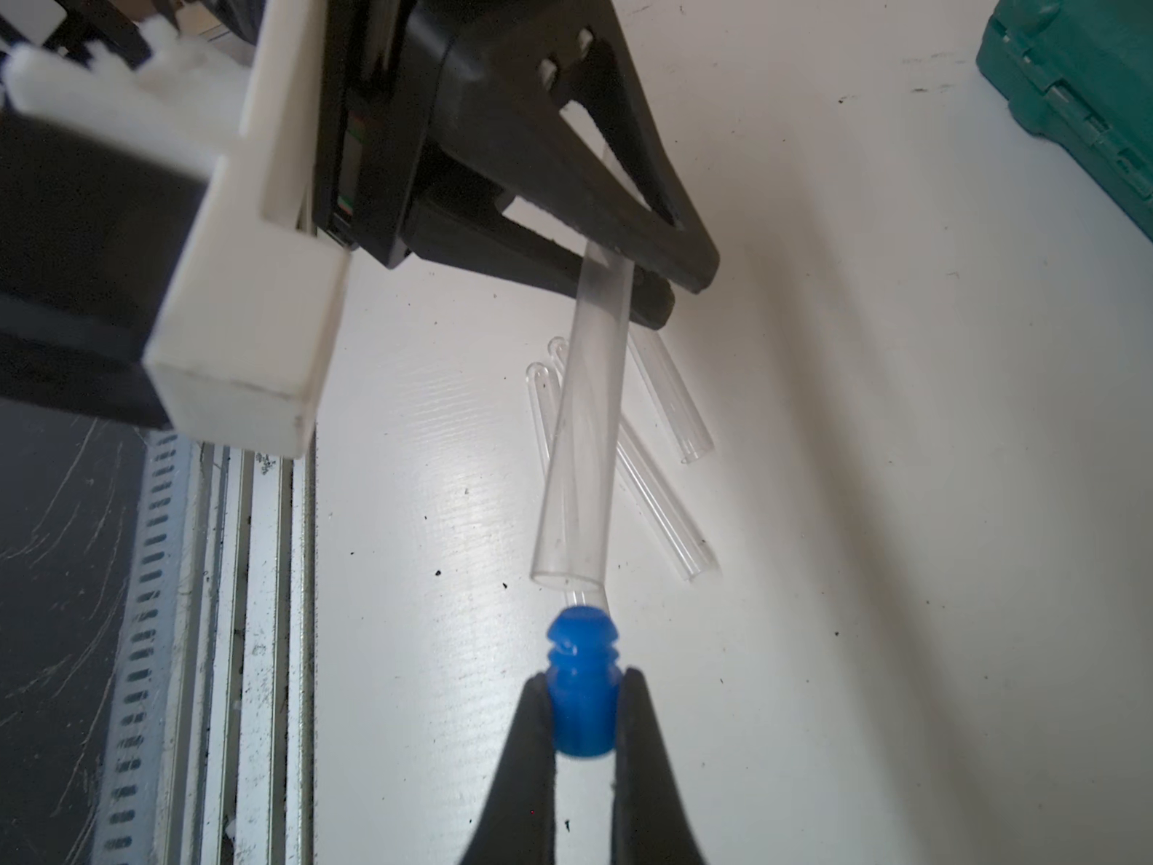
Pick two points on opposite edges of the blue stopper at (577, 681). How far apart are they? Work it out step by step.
Real size ≈ 1.3 cm
Opposite edges: (547, 681), (620, 681)
Size in the image = 620 - 547 = 73 px
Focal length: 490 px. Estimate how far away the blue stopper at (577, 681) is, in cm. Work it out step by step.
Depth = focal length · real size / size in the image = 490 · 1.3 / 73 = 8.7 cm
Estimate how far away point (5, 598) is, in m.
0.33
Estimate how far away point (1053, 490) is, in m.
0.22
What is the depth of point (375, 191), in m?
0.12
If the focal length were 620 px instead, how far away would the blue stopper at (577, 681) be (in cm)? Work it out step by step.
Depth = focal length · real size / size in the image = 620 · 1.3 / 73 = 11.0 cm
